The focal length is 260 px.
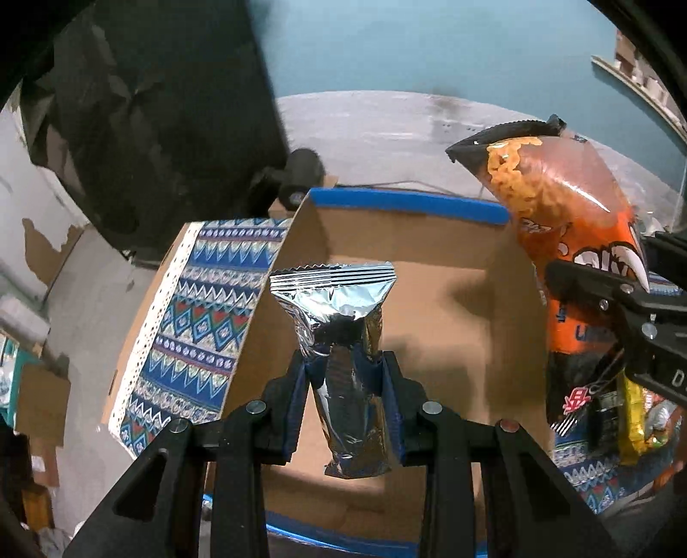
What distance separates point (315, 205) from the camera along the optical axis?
11.30 inches

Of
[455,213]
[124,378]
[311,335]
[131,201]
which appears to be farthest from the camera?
[131,201]

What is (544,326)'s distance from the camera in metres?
0.159

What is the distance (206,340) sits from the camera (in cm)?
31.9

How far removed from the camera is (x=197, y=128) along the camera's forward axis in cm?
42.7

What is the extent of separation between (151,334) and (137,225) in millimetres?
401

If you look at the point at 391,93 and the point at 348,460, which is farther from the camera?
the point at 391,93

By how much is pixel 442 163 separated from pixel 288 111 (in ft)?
1.801

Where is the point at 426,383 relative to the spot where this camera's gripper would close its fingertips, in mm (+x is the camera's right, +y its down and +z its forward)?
(89, 65, 124)

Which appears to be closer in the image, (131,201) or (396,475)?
(396,475)

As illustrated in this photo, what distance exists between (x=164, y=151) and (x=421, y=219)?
1.572 ft

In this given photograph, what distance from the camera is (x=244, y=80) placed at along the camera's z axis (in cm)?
50.2

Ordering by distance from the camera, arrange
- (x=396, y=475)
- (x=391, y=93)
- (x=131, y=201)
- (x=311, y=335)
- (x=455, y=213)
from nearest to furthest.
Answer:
(x=311, y=335) → (x=396, y=475) → (x=455, y=213) → (x=131, y=201) → (x=391, y=93)

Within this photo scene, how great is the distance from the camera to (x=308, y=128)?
0.767 metres

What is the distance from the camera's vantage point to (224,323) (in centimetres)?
33.1

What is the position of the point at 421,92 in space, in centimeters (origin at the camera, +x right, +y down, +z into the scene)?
(23.3, -58.0, 59.1)

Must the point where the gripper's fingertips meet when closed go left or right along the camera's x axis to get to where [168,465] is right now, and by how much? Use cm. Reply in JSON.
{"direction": "left", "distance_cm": 4.5}

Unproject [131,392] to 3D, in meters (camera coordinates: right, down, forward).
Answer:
(-0.298, 0.146, 0.264)

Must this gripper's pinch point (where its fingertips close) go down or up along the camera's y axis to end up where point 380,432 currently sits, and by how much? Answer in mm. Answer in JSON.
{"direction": "down", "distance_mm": 35}

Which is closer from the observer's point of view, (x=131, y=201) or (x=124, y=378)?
(x=124, y=378)

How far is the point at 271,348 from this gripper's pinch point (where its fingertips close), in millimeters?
115

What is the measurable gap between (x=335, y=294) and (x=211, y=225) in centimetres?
40.3

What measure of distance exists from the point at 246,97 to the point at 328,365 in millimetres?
746

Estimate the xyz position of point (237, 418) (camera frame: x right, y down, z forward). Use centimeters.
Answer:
(-3.2, 4.0, 6.9)

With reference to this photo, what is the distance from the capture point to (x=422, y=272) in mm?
324

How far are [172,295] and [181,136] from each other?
0.329m

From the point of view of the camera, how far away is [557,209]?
7.8cm
